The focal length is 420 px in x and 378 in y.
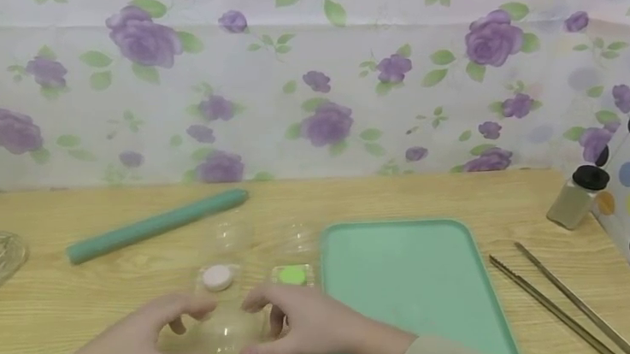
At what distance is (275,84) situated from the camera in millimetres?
600

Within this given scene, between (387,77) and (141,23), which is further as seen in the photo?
(387,77)

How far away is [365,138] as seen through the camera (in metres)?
0.668

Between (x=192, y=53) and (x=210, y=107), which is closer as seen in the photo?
(x=192, y=53)

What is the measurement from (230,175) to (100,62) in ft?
0.846

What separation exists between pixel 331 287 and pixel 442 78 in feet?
1.189

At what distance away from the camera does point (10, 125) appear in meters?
0.609

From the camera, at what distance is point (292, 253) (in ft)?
1.940

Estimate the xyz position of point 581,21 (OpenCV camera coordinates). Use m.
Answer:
(0.366, -0.237, 0.566)

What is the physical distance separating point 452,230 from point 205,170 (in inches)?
15.88

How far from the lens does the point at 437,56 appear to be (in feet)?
1.891

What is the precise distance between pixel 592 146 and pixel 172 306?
0.662 meters

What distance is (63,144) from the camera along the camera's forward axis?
2.104 feet

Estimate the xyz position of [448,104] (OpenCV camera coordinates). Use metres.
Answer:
(0.205, -0.122, 0.635)

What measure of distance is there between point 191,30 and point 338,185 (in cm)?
33.5

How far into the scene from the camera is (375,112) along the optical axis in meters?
0.636

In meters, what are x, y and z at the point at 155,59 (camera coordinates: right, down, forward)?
(-0.207, -0.170, 0.558)

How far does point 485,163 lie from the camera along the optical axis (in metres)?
0.725

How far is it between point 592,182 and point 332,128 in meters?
0.381

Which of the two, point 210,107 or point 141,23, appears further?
point 210,107

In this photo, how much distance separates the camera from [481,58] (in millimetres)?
586
